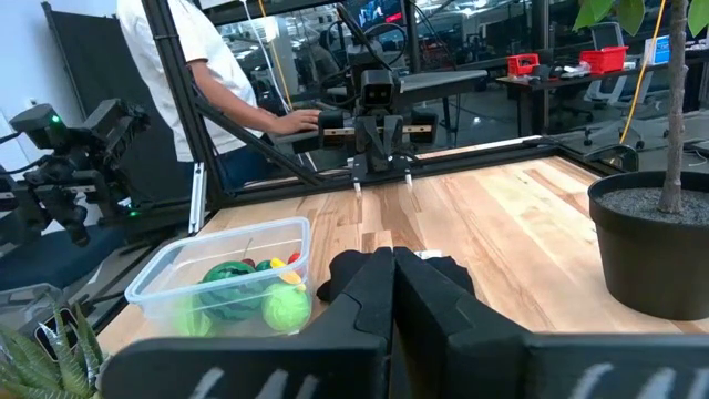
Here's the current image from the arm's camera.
> Which one is closer up, the point at (478, 122) or the point at (149, 154)?
the point at (149, 154)
> Of the point at (339, 213) and the point at (622, 228), which lies nearer to the camera?
the point at (622, 228)
> Which of these is closer to the viewer: the point at (94, 251) or the point at (158, 316)?
the point at (158, 316)
> Estimate depth: the point at (58, 254). Use feet.
about 5.1 ft
> Could you tell me how far apart the point at (478, 122) and the point at (622, 228) really are? Use feet.
about 11.4 ft
> I want to know how far the point at (158, 316) is from the point at (58, 254). Use feet.
about 5.5 ft
